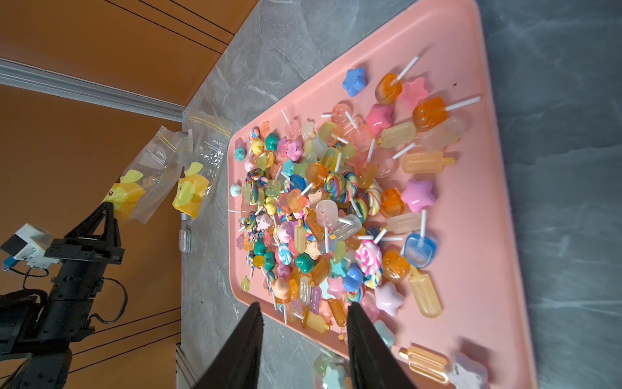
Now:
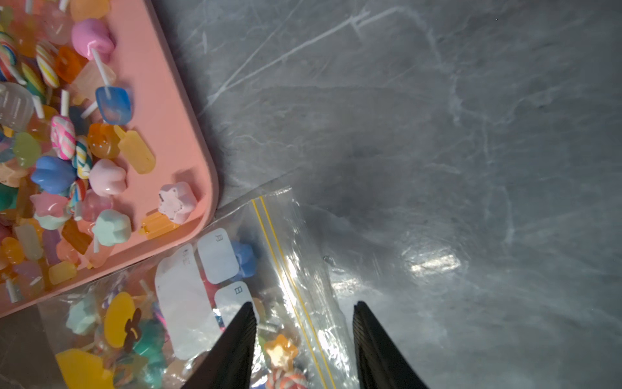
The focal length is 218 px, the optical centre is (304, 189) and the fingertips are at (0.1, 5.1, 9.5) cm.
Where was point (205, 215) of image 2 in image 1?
out of view
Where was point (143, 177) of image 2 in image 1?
[423, 317]
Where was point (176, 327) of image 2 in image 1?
out of view
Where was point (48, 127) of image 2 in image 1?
[359, 244]
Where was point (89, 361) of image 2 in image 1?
out of view
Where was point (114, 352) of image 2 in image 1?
out of view
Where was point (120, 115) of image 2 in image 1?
[420, 257]
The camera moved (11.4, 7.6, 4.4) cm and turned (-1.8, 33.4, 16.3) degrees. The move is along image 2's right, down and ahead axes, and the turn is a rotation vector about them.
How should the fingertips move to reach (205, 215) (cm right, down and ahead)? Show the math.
In image 1: out of view, so can't triangulate
Estimated depth ≈ 13.2 cm
Right of the camera ≈ -6.0 cm
Down from the camera ≈ 1.4 cm
From the fingertips = (right, down, depth) - fingertips = (-6.0, 1.4, 13.2) - (0.1, 5.1, 9.5) = (-6.1, -3.7, 3.7) cm
Between the fingers? no
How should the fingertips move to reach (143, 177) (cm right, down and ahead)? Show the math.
In image 1: (423, 317)
Lens distortion: small
With the camera's turn undone = (423, 317) rotated by (1.8, -33.4, -16.3) degrees = (311, 274)
Parallax in x = 311 - 143 = 168 px
Pixels from centre = 311 - 304 = 7 px
Depth = (focal length * move right - pixels from centre * move ahead) / parallax = (218 * 11.4 - 7 * 4.4) / 168 = (2485.2 - 30.8) / 168 = 2454.4 / 168 = 14.6 cm
Right of the camera = (x - centre x) * depth / focal length = (143 - 304) * 14.6 / 218 = -10.8 cm
Down from the camera = (y - centre y) * depth / focal length = (177 - 189) * 14.6 / 218 = -0.8 cm
From the fingertips = (right, down, depth) - fingertips = (-10.8, -0.8, 14.6) - (0.1, 5.1, 9.5) = (-10.9, -5.9, 5.1) cm
Between the fingers? no
